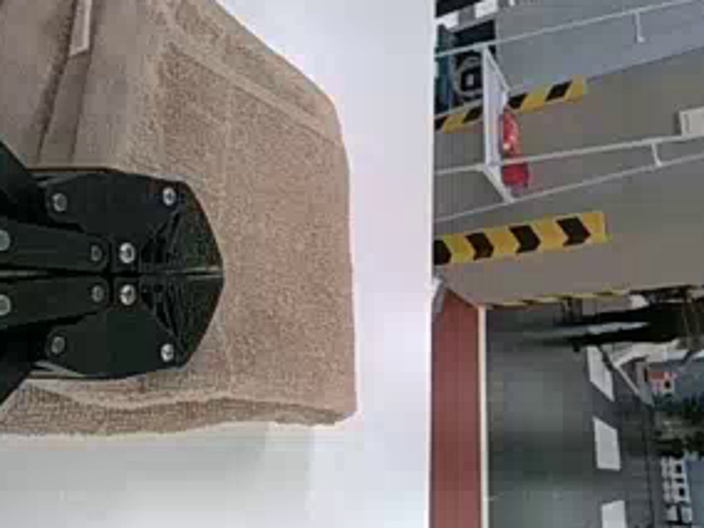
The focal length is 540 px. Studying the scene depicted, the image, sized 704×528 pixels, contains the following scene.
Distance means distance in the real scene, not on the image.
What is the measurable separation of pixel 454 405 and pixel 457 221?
948 mm

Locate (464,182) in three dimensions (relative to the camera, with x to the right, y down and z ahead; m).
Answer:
(0.482, -0.347, 2.254)

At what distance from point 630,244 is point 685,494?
511.90 inches

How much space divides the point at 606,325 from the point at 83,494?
637.3 cm

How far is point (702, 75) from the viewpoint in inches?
74.47

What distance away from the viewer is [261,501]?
28.3 cm

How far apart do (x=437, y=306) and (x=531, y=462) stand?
2.04 metres

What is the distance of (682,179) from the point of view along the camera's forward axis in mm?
1800

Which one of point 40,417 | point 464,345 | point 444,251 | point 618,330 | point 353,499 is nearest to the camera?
point 40,417

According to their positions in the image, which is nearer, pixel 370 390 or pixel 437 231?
pixel 370 390

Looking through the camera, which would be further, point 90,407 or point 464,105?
point 464,105

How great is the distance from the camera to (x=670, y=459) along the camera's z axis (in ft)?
39.64

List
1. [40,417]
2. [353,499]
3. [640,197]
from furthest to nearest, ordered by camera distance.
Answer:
[640,197] → [353,499] → [40,417]

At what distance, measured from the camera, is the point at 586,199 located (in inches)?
77.69

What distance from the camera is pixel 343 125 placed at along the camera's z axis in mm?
411

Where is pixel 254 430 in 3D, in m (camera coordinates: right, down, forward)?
(-0.050, 0.087, 0.286)

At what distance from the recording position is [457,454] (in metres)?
2.54

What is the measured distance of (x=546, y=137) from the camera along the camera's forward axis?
2163mm

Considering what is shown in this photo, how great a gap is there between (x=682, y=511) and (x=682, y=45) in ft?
43.72

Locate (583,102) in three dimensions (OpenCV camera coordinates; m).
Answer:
(0.948, -0.659, 2.121)

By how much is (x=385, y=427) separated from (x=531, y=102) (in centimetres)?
216.4

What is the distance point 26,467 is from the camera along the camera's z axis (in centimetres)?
19.7

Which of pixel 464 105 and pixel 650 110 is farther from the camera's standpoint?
pixel 464 105
